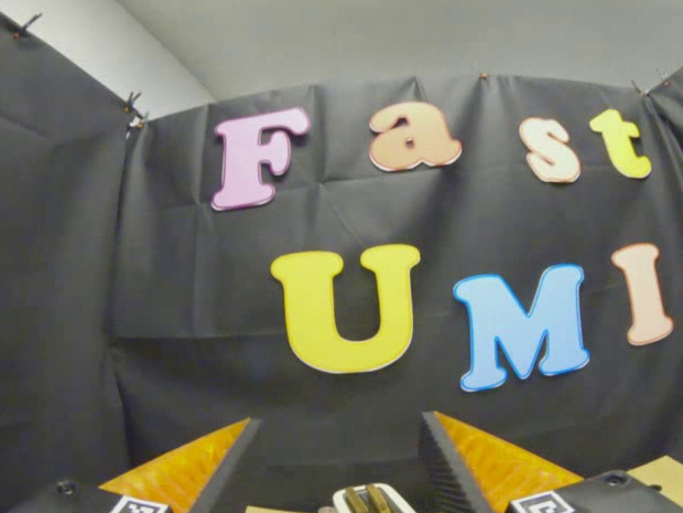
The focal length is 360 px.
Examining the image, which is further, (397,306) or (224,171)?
(224,171)

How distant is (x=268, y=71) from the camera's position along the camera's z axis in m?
2.547

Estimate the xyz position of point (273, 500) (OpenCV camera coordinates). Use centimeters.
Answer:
(-18.9, 76.9, 74.6)

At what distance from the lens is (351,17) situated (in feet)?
6.588

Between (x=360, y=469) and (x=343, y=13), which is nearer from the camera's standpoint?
(x=360, y=469)

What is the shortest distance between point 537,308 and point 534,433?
15.08 inches

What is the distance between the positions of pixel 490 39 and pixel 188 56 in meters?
2.428

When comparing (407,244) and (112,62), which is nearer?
(407,244)

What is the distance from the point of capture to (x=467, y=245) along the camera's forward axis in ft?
2.783

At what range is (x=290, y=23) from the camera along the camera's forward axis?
2.078 metres

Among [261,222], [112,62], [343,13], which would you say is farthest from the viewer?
[343,13]

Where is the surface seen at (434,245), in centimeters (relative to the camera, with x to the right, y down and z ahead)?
(23.5, -3.3, 86.5)

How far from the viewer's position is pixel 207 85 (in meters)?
2.676

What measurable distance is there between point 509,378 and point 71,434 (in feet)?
3.841

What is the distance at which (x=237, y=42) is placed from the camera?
7.322 feet

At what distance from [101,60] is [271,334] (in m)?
2.215

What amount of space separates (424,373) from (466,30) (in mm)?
2651

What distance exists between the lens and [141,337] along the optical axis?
88.1cm

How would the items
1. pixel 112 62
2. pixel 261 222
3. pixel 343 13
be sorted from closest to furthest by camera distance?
pixel 261 222, pixel 112 62, pixel 343 13

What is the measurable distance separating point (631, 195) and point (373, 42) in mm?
2275

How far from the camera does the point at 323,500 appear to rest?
29.16 inches

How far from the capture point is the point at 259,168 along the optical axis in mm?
1027

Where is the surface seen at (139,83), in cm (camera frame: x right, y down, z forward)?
(-138.5, -137.6, 186.0)
